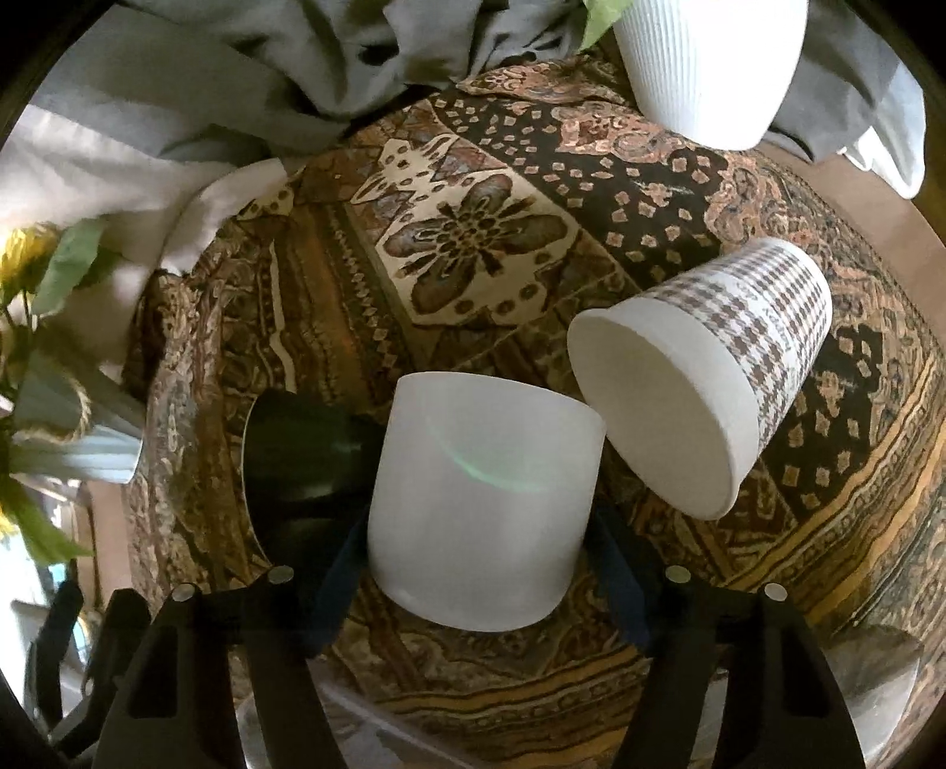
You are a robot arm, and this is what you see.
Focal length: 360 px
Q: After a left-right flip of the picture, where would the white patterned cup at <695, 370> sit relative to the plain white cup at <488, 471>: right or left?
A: left
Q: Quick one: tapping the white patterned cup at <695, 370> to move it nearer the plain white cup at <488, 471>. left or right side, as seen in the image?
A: right
